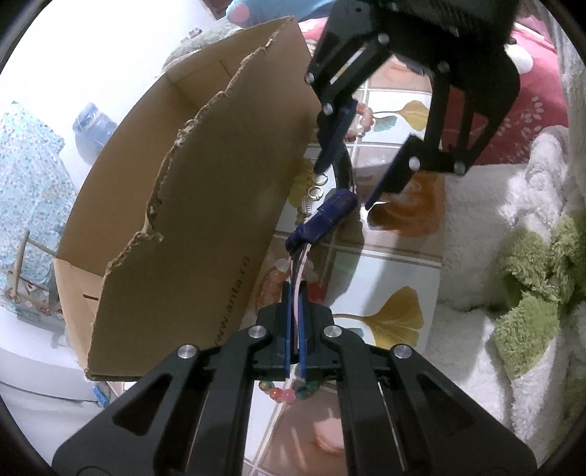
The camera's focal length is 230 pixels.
Please estimate how far the spot at (281,249) lies from the spot at (375,361). [inches] 4.9
Which is nearer in depth, the spot at (388,108) or the spot at (341,235)? spot at (341,235)
i need the depth for the spot at (375,361)
[inches] 2.4
In the actual world, the spot at (194,326) is how far from the spot at (341,235)? [inches] 4.7
The spot at (281,249) is how far from the camera? [inches] 6.9
need distance the spot at (388,108) to the spot at (363,352)
[inches] 9.1
Am I right that the spot at (129,364) is closer to the camera than the spot at (194,326), or not? Reply YES or NO. YES
